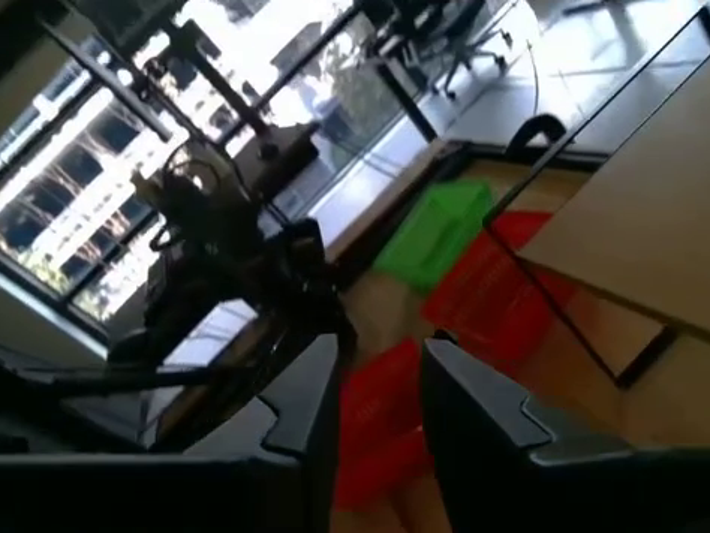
Is the separation between the red basket at (384, 457) and the tool tip below 58cm? Reply YES or NO.

YES

